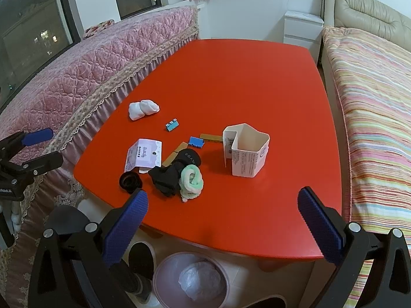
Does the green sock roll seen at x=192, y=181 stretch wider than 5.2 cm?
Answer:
no
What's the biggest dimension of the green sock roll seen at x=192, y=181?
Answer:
Somewhere around 5.0 cm.
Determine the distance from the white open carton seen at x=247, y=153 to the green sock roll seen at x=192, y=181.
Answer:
roughly 8.4 cm
